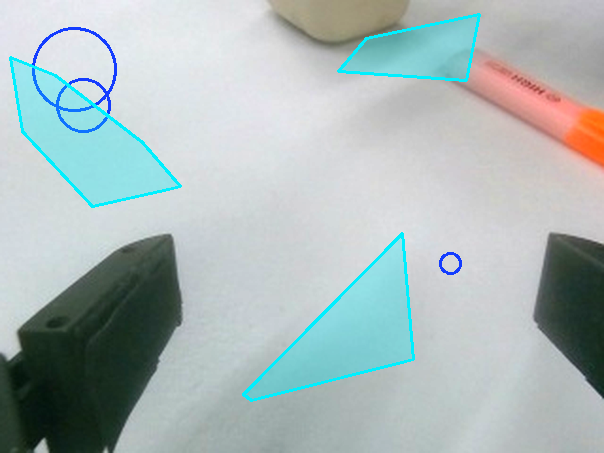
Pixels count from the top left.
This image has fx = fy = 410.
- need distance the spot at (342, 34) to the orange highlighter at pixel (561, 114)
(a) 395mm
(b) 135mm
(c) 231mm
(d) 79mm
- b
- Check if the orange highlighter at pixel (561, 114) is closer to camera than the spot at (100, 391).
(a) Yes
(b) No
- b
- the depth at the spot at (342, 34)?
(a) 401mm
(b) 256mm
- b
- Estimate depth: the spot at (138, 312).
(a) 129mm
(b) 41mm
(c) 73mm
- c
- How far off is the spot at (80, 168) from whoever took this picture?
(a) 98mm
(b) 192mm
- b
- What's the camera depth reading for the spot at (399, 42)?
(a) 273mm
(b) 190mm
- a
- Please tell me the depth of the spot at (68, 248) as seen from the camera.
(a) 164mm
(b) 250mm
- a
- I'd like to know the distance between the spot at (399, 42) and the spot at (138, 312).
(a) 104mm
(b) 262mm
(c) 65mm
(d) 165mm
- b
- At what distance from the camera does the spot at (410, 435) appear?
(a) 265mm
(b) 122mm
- b
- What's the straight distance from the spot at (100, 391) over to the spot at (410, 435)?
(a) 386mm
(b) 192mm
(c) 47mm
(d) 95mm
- d
